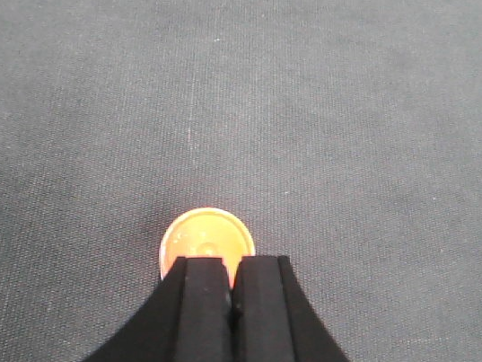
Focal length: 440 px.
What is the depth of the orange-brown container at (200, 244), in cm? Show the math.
Physical size ≈ 4.6 cm
Edges: (162, 240), (255, 250)
Apparent size = √((255 - 162)² + (250 - 240)²) = 94 px
Distance = focal length · physical size / apparent size = 440 · 4.6 / 94 = 21.5 cm
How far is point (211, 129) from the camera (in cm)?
31.9
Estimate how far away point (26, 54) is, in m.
0.324
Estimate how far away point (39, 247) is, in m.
0.277
